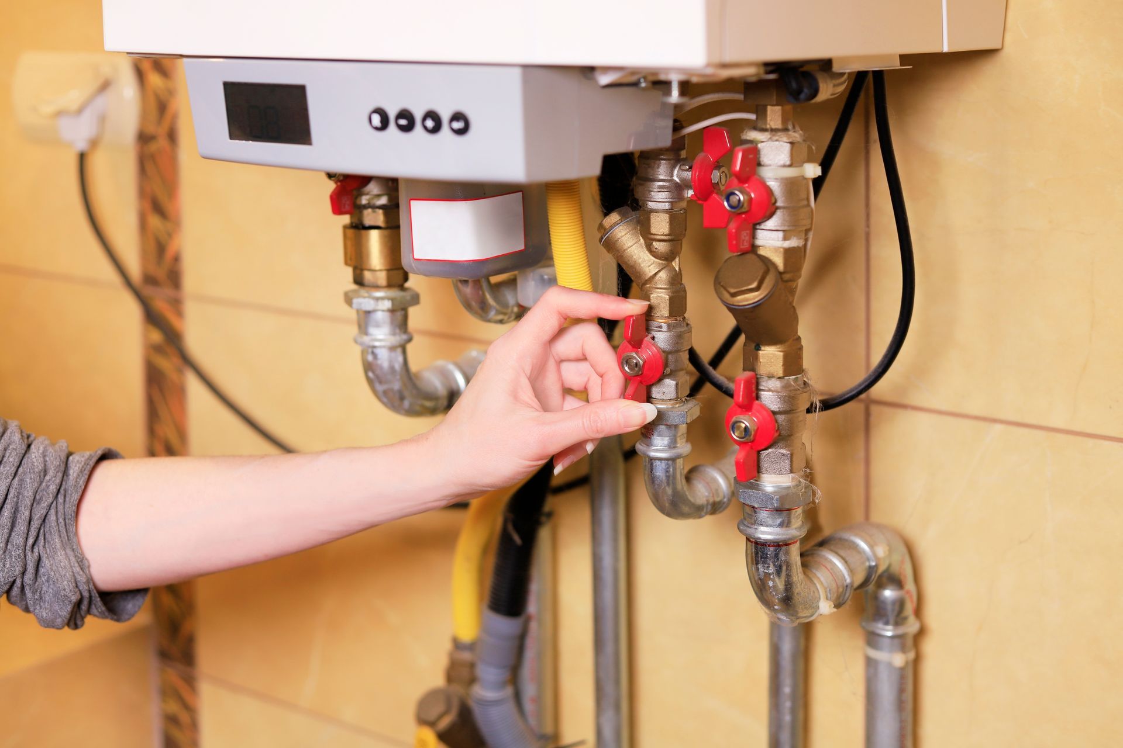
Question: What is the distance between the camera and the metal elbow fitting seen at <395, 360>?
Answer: 115.0 cm

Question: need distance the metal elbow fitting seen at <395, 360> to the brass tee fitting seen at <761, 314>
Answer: 31.4 cm

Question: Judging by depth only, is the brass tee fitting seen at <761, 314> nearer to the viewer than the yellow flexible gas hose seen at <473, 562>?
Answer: yes

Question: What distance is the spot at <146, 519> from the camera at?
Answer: 108.9 cm

